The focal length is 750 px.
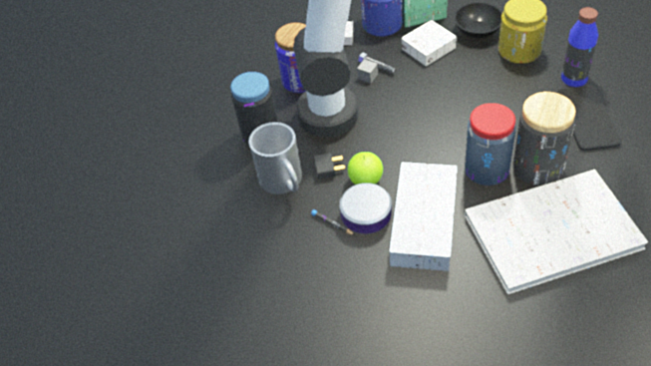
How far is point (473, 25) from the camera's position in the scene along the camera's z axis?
1532 millimetres

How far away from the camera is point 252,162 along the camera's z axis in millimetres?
1348

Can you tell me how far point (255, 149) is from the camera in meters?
1.278

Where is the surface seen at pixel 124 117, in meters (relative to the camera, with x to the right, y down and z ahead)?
(-0.387, -0.127, 1.454)

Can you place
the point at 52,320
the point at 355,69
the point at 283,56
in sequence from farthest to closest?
the point at 355,69
the point at 283,56
the point at 52,320

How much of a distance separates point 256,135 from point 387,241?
28.5 centimetres

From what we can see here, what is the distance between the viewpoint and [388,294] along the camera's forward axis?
1144mm

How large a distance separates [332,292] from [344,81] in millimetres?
367

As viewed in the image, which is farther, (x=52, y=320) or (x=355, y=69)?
(x=355, y=69)

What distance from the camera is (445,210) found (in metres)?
1.187

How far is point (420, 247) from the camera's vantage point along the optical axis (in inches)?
45.10

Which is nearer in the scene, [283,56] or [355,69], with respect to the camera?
[283,56]

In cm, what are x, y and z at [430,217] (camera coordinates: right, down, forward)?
(16.6, 5.5, 118.1)

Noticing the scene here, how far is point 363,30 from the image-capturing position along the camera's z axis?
1.559m

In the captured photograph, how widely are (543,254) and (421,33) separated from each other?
557 millimetres

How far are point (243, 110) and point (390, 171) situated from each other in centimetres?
27.5

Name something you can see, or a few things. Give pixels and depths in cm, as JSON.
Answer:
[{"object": "phone", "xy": [590, 119], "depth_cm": 132.9}, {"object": "jar", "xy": [489, 144], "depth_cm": 118.0}, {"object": "box", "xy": [429, 43], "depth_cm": 147.0}]

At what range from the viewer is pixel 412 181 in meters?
1.233
